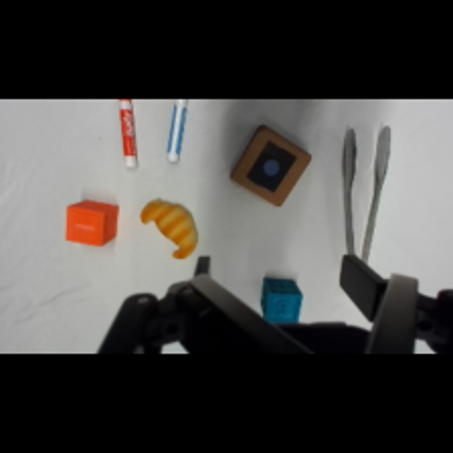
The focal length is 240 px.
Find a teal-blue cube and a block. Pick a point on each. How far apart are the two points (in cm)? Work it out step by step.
Teal-blue cube: at (282, 300), depth ≈ 39.8 cm
Block: at (96, 223), depth ≈ 36.6 cm
Difference in the image plane ≈ 31.2 cm
Depth difference = 39.8 − 36.6 = 3.2 cm
Total distance = √(difference in the image plane² + depth difference²) = √(31.2² + 3.2²) = 31.4 cm
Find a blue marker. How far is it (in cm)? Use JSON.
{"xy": [174, 144], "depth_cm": 37.1}
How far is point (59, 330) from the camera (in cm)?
47.1
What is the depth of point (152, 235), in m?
0.424
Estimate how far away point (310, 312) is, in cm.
46.7
